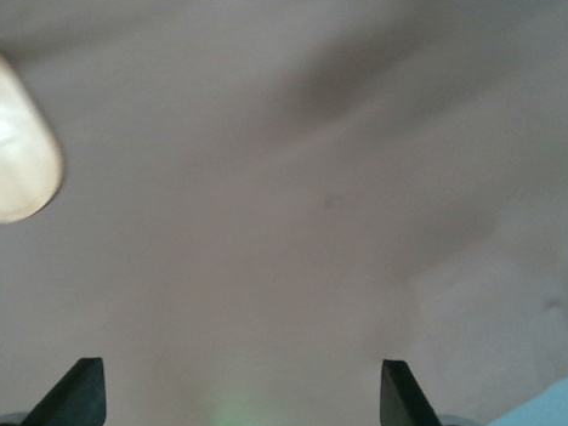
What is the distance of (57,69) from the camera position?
545 mm

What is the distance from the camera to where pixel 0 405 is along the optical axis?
24.49 inches

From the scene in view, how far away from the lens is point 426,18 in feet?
2.105

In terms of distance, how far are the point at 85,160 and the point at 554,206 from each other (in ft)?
2.336

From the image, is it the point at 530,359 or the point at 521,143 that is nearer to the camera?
the point at 521,143

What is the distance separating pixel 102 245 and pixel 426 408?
55.7 centimetres

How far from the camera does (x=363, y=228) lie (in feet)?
2.272

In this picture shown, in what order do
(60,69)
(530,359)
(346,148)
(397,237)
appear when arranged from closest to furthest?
(60,69) < (346,148) < (397,237) < (530,359)

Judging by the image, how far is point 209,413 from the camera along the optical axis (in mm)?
703

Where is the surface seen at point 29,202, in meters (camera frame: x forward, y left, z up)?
(0.563, 0.310, 0.013)

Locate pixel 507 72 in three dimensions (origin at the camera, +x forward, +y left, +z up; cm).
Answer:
(69.1, -32.7, 20.6)

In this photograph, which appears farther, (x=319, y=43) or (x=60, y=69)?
(x=319, y=43)

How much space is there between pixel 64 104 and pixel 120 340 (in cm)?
32.0

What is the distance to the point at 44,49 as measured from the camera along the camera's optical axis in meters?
0.537

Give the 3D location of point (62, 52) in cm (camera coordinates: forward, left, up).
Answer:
(54.2, 26.1, 18.9)

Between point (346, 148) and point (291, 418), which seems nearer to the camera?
point (346, 148)

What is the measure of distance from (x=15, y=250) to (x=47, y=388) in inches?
7.92

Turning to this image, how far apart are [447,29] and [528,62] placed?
0.474 ft

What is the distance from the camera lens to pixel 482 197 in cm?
73.0

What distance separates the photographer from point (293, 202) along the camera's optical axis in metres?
0.656

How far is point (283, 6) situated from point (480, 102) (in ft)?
1.049

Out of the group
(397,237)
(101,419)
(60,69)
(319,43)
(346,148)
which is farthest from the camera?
(397,237)

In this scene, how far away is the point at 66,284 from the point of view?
606 mm
